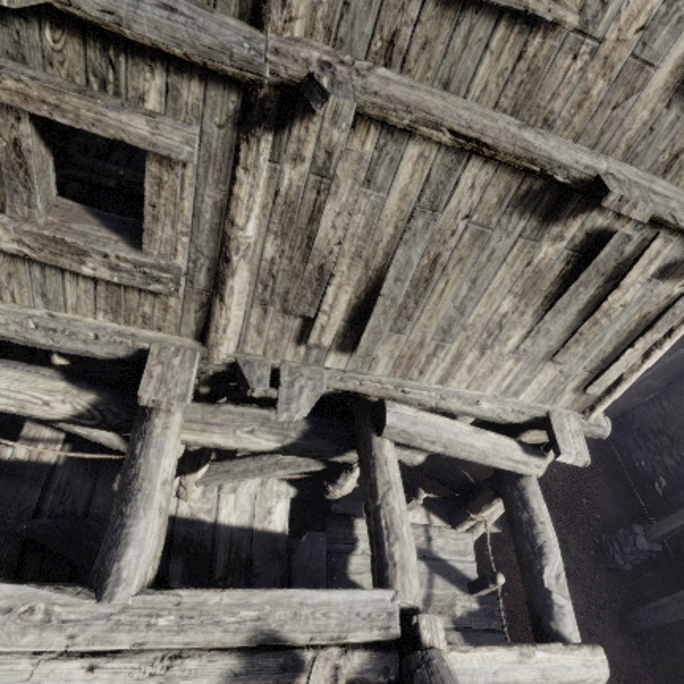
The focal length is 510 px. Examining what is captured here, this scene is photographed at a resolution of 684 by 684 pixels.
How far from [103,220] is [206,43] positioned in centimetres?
186

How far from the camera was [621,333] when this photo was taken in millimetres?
5223

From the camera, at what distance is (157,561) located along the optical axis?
3.84 meters

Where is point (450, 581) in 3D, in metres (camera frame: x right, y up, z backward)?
(1.73, -3.82, -7.62)

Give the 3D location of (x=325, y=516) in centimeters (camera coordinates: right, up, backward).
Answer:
(-25, -287, -806)

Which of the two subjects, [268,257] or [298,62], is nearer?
[298,62]

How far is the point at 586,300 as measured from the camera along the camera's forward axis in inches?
192

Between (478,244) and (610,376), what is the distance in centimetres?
262

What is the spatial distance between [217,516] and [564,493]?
8682mm

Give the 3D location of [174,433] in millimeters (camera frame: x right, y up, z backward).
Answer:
(-1526, -862, -4744)

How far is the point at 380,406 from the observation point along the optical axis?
5293mm

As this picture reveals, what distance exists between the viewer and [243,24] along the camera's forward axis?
3.28 metres

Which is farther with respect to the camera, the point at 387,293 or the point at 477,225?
the point at 387,293

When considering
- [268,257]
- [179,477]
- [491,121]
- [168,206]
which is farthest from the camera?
[179,477]

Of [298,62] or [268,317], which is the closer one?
[298,62]

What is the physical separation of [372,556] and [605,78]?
4.14m

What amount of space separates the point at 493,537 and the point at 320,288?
8228 millimetres

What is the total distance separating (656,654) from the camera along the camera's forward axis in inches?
373

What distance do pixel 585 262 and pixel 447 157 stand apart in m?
1.72

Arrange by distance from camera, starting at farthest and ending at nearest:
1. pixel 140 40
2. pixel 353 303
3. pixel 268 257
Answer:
1. pixel 353 303
2. pixel 268 257
3. pixel 140 40

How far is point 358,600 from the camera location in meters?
3.90

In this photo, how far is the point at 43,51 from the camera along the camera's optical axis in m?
3.42

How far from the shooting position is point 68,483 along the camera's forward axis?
6.75 m
